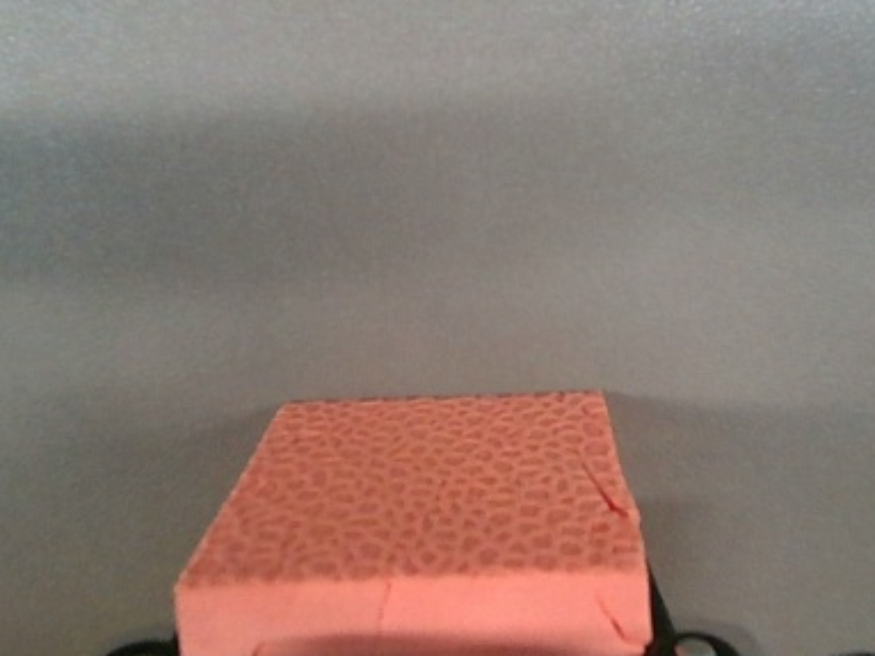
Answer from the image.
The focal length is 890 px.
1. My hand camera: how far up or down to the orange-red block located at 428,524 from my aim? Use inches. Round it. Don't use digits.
one inch up
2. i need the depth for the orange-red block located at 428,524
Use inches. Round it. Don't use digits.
five inches
